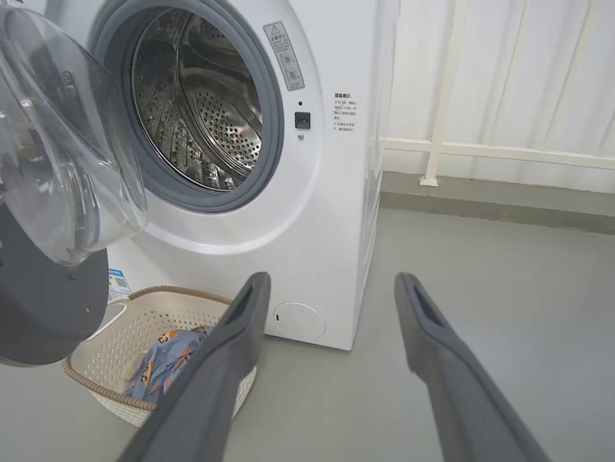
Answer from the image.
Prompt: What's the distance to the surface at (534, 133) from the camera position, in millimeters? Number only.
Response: 1075

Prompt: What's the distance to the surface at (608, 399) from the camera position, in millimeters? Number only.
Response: 522

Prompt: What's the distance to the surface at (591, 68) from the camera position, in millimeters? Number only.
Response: 935

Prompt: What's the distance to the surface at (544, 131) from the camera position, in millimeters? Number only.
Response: 1061

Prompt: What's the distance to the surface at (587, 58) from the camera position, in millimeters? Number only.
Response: 924

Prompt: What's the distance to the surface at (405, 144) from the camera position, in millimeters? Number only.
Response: 1139

